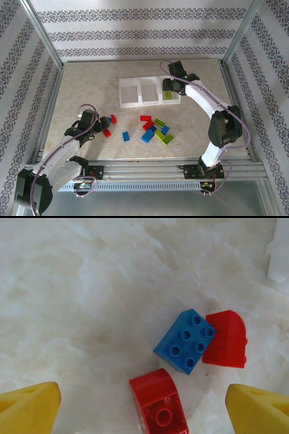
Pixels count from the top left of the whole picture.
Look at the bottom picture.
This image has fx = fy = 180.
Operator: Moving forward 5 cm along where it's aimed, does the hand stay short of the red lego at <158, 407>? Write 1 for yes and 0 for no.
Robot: 0
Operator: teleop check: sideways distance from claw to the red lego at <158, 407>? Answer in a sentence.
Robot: Laterally, the red lego at <158, 407> lies away from the gripper tips by 1.2 cm right.
